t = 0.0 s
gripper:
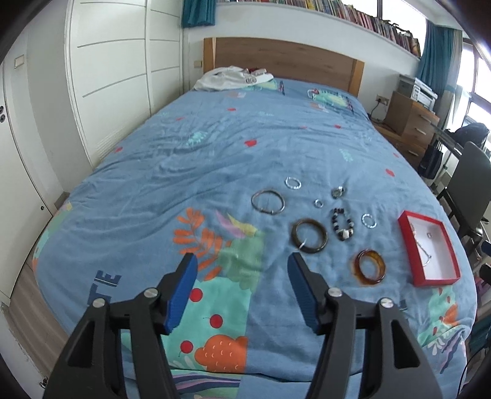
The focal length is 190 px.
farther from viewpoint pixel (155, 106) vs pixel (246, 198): Pixel (155, 106)
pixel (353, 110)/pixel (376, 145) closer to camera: Pixel (376, 145)
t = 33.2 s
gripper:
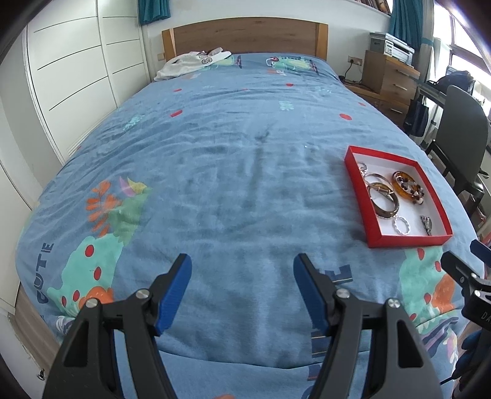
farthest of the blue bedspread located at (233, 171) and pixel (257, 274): The blue bedspread located at (233, 171)
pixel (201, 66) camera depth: 108.4 cm
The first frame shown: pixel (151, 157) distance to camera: 52.3 cm
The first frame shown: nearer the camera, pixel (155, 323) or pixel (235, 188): Pixel (155, 323)
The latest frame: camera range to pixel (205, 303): 19.4 cm
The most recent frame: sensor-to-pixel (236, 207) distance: 27.9 cm
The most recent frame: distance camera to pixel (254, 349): 16.3 cm
